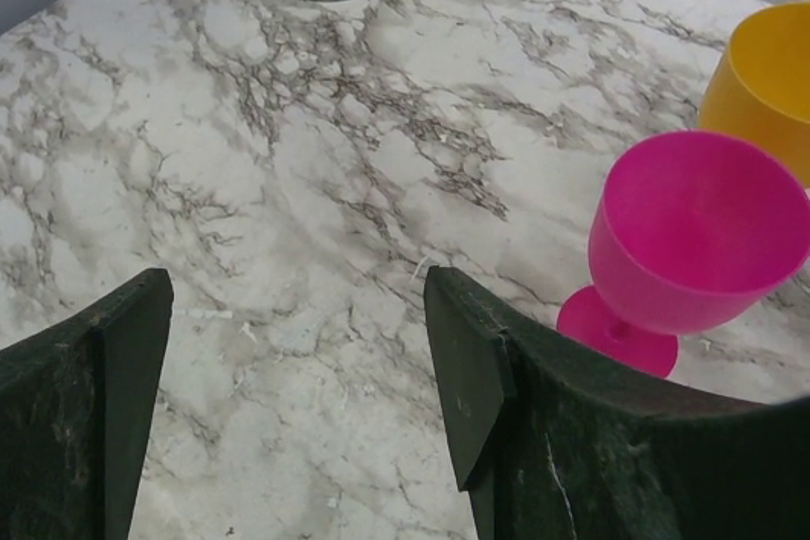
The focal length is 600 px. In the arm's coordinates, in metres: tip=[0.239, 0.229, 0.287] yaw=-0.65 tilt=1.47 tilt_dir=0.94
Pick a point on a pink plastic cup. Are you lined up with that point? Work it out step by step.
Pink plastic cup: at (699, 231)
Spot straight below the gripper: (378, 475)
Gap right in the picture ≈ 0.182 m
Gap up in the picture ≈ 0.091 m
Picture right, in the arm's axes = (cos(yaw), sin(yaw)) = (cos(-0.65), sin(-0.65)) = (0.796, -0.605)
Picture up, in the arm's axes = (-sin(yaw), cos(yaw)) = (0.605, 0.796)
Move = gap right · picture right + gap up · picture up = 0.182 · (0.796, -0.605) + 0.091 · (0.605, 0.796) = (0.200, -0.038) m
Target = tip + move = (0.239, 0.229) + (0.200, -0.038) = (0.439, 0.191) m
Length of the move = √(0.200² + (-0.038)²) = 0.204 m
Lined up (within 0.02 m)? 0.204 ≥ 0.02, so no
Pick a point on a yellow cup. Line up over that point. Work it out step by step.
Yellow cup: at (757, 98)
Spot straight below the gripper: (378, 475)
Gap right in the picture ≈ 0.202 m
Gap up in the picture ≈ 0.128 m
Picture right, in the arm's axes = (cos(yaw), sin(yaw)) = (cos(-0.65), sin(-0.65)) = (0.796, -0.605)
Picture up, in the arm's axes = (-sin(yaw), cos(yaw)) = (0.605, 0.796)
Move = gap right · picture right + gap up · picture up = 0.202 · (0.796, -0.605) + 0.128 · (0.605, 0.796) = (0.238, -0.020) m
Target = tip + move = (0.239, 0.229) + (0.238, -0.020) = (0.477, 0.209) m
Length of the move = √(0.238² + (-0.020)²) = 0.239 m
Already lined up (within 0.02 m)? 0.239 ≥ 0.02, so no
